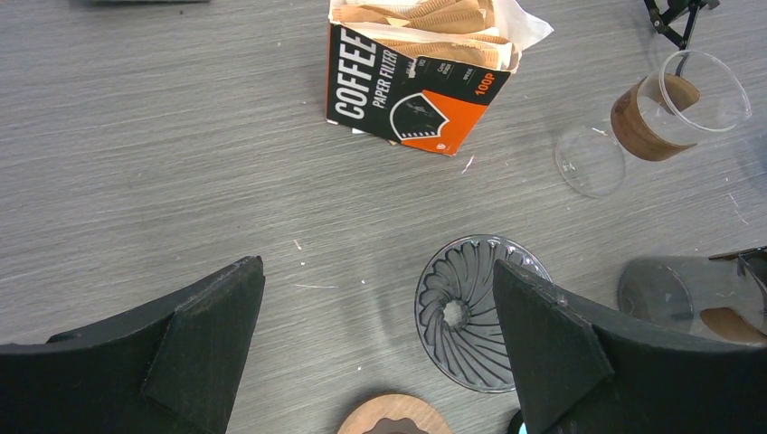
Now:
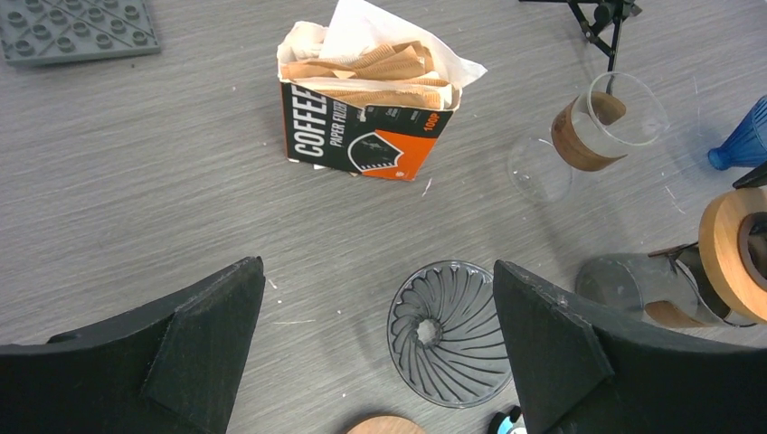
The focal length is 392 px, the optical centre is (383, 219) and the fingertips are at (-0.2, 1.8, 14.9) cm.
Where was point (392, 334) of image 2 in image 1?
[420, 305]
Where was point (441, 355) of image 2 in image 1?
[468, 339]
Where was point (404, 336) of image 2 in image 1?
[431, 312]
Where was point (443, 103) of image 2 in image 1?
[500, 64]
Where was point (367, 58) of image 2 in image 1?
[424, 6]
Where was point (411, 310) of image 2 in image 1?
[440, 285]
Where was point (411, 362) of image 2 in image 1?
[437, 341]
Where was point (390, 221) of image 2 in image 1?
[425, 195]
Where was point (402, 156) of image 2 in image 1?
[447, 125]
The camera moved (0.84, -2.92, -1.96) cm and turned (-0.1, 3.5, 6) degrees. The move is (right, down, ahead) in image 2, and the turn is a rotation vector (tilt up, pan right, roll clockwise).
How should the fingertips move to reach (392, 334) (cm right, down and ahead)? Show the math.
Same point in image 1: (420, 305)
Lens distortion: small
With the camera's turn undone = (420, 305) rotated by (0.1, -3.5, -6) degrees = (405, 301)
Shift in y = 301 - 334 = -33 px
Pixels from centre = 301 - 219 = 82 px
Depth = (focal length × move down - pixels from centre × move ahead) / shift = (392 × (-2.92) - 82 × (-1.96)) / (-33) = (-1144.64 - (-160.72)) / (-33) = -983.92 / (-33) = 29.8 cm
Right of the camera = (x - centre x) × depth / focal length = (392 - 383) × 29.8 / 392 = 0.7 cm
Down from the camera = (y - centre y) × depth / focal length = (334 - 219) × 29.8 / 392 = 8.7 cm
Offset = (right, down, depth) - fingertips = (0.7, 8.7, 29.8) - (-0.2, 1.8, 14.9) = (0.9, 6.9, 14.9) cm
If I closed now, would that point be between the fingertips? no
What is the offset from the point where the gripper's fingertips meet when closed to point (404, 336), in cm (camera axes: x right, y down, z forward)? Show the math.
Same point in image 1: (431, 312)
Lens distortion: small
With the camera's turn undone = (431, 312) rotated by (0.1, -3.5, -6) degrees = (416, 306)
Shift in y = 306 - 336 = -30 px
Pixels from centre = 306 - 219 = 87 px
Depth = (focal length × move down - pixels from centre × move ahead) / shift = (392 × (-2.92) - 87 × (-1.96)) / (-30) = (-1144.64 - (-170.52)) / (-30) = -974.12 / (-30) = 32.5 cm
Right of the camera = (x - centre x) × depth / focal length = (404 - 383) × 32.5 / 392 = 1.7 cm
Down from the camera = (y - centre y) × depth / focal length = (336 - 219) × 32.5 / 392 = 9.7 cm
Offset = (right, down, depth) - fingertips = (1.7, 9.7, 32.5) - (-0.2, 1.8, 14.9) = (1.9, 7.9, 17.6) cm
If I closed now, would that point be between the fingertips? no
